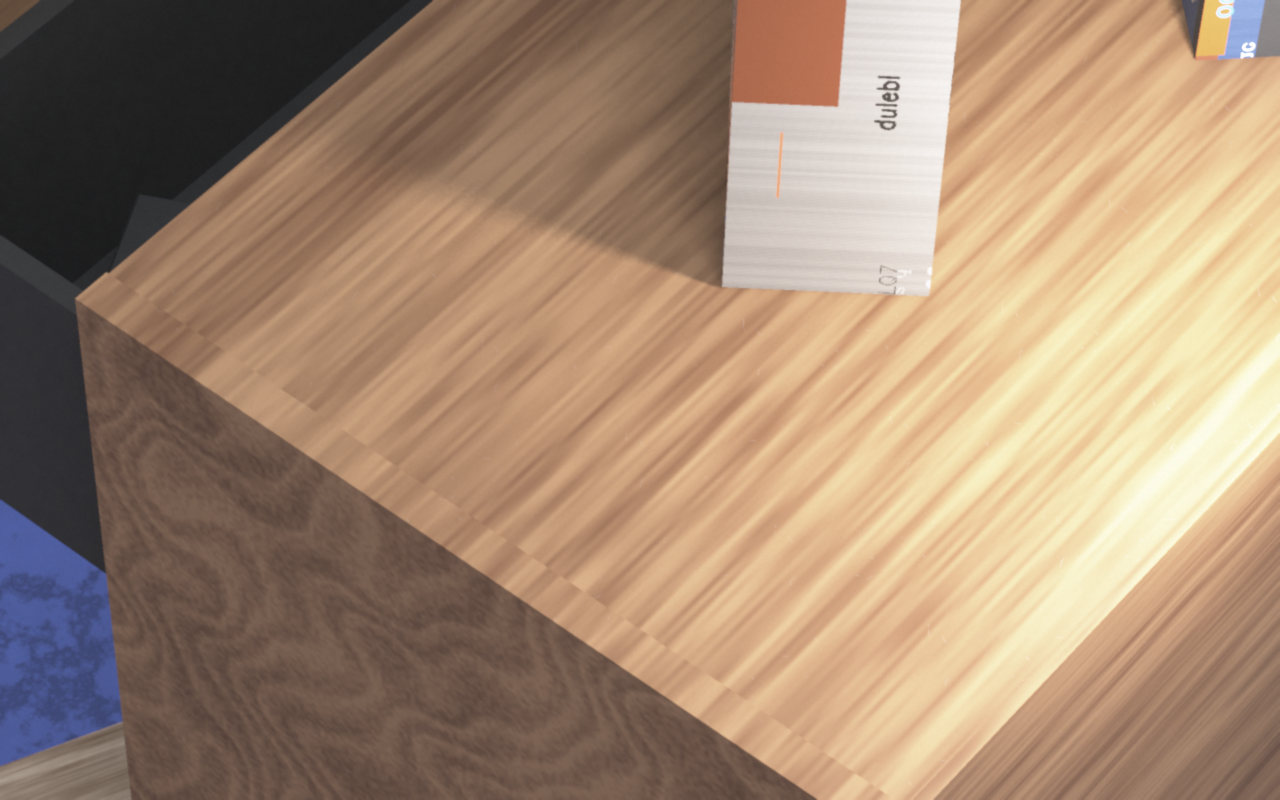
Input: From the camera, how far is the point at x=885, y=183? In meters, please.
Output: About 1.27 m
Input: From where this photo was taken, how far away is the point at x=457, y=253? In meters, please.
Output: About 1.31 m
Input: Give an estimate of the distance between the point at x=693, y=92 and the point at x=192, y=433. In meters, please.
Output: About 0.18 m
